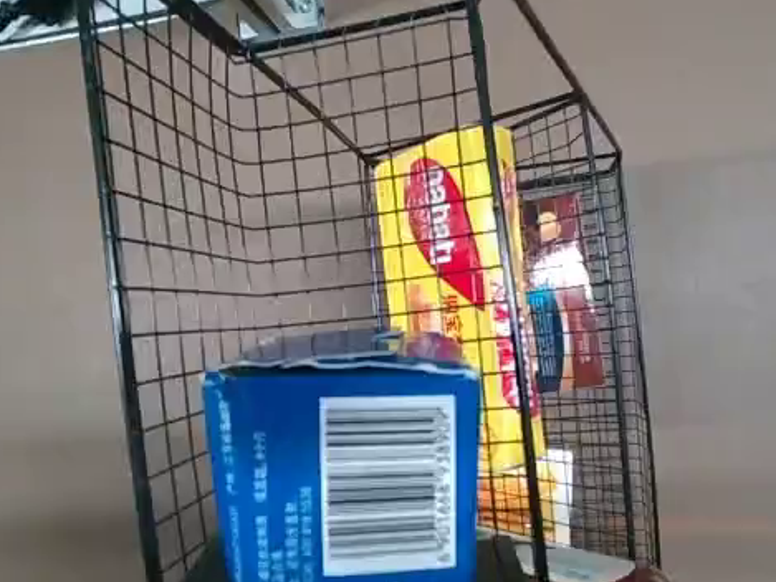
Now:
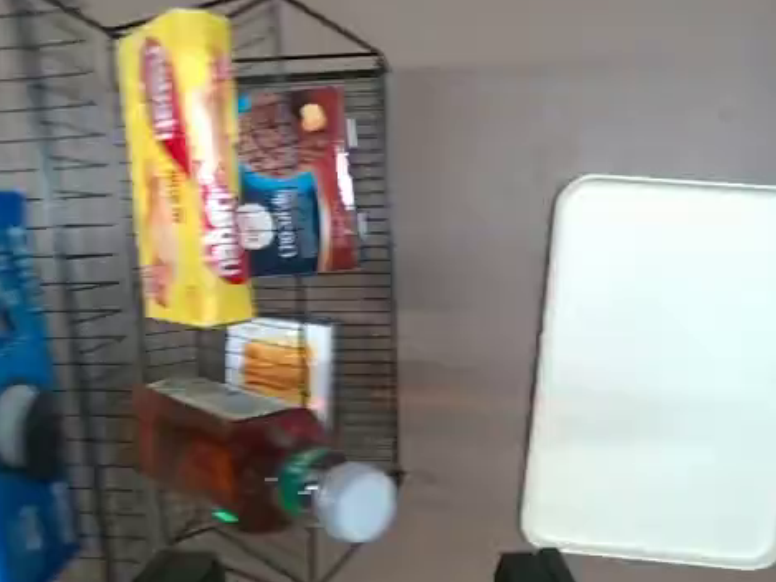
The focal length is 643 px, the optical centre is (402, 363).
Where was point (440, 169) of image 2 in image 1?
[677, 267]
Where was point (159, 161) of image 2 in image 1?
[433, 286]
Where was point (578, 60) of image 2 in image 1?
out of view
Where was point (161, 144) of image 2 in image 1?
[438, 268]
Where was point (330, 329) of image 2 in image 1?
[568, 454]
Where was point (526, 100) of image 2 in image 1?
[771, 184]
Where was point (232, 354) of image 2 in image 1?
hidden
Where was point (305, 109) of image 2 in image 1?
[542, 218]
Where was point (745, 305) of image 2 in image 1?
out of view
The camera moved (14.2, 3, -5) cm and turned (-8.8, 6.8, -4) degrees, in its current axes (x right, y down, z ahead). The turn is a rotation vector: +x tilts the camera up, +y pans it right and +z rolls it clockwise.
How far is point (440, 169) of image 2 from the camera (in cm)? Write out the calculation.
Match in image 1: (677, 267)
Lens distortion: small
With the camera's turn undone = (677, 267) rotated by (8.8, -6.8, 4) degrees = (607, 186)
Shift in x = 607 − 440 = 167 px
Pixels from centre = 607 − 402 = 205 px
Depth = (focal length × move right − pixels from centre × move ahead) / shift = (643 × 14.2 − 205 × (-5)) / 167 = (9130.6 − (-1025)) / 167 = 10155.6 / 167 = 60.8 cm
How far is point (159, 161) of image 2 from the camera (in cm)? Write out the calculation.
Match in image 1: (433, 286)
Lens distortion: small
With the camera's turn undone = (433, 286) rotated by (8.8, -6.8, 4) degrees = (365, 183)
Shift in x = 365 − 159 = 206 px
Pixels from centre = 365 − 402 = -37 px
Depth = (focal length × move right − pixels from centre × move ahead) / shift = (643 × 14.2 − (-37) × (-5)) / 206 = (9130.6 − 185) / 206 = 8945.6 / 206 = 43.4 cm
